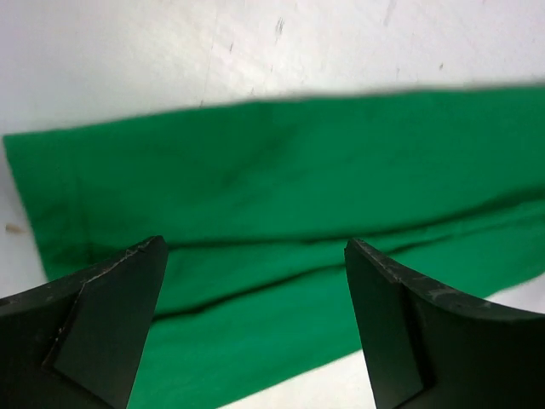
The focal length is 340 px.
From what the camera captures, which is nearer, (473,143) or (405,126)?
(405,126)

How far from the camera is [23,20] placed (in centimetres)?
12.0

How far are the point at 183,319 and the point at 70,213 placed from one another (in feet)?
0.305

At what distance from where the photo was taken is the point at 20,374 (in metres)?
0.065

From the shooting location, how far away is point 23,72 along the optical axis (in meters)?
0.126

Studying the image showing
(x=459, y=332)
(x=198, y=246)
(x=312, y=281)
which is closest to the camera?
(x=459, y=332)

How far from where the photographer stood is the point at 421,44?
0.193 m

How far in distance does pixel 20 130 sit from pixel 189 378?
0.603ft

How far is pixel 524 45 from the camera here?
22.6cm

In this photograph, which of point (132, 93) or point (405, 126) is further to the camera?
point (405, 126)

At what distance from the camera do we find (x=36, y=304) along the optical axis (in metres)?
0.074

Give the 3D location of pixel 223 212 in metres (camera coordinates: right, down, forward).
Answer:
(-0.024, 0.003, 0.186)

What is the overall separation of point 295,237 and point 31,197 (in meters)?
0.142

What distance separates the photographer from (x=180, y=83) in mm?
150

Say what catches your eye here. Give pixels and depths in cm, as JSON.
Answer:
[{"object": "green t-shirt", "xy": [281, 187], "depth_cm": 19.5}]

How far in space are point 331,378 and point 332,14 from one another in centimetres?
28.9

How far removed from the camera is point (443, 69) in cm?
20.7

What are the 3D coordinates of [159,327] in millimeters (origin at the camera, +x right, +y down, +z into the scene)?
(-64, 72, 200)
